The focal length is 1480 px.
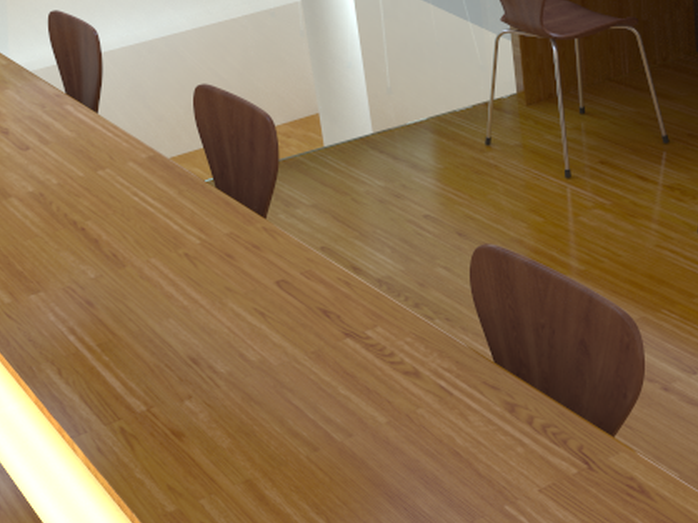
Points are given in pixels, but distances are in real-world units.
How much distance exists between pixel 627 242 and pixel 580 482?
2.09 m

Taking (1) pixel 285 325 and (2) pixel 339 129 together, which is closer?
(1) pixel 285 325

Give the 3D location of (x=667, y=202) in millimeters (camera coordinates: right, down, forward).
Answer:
(850, -158, 3906)

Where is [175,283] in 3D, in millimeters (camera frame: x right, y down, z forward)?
(-274, 35, 2363)

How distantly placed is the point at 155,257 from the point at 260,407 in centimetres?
59

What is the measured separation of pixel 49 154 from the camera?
3056 millimetres

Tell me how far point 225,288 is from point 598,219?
1.78 metres

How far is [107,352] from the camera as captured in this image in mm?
2171

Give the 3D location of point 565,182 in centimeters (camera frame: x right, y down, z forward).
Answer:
(61, -22, 414)

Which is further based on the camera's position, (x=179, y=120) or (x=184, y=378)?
(x=179, y=120)

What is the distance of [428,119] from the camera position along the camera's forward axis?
480 cm

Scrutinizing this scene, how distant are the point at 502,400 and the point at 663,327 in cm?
148

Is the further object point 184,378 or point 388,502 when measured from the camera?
point 184,378

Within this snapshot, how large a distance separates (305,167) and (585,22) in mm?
961

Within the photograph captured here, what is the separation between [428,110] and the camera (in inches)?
188

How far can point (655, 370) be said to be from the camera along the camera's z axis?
10.2 feet

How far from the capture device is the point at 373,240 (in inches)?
156

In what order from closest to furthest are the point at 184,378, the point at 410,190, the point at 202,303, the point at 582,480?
the point at 582,480, the point at 184,378, the point at 202,303, the point at 410,190

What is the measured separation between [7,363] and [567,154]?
7.51 ft

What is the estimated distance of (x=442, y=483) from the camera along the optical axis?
1726 millimetres

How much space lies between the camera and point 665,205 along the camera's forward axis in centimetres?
389

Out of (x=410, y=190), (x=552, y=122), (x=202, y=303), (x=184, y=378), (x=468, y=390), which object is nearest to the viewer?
(x=468, y=390)

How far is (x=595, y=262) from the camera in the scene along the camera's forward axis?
363 cm
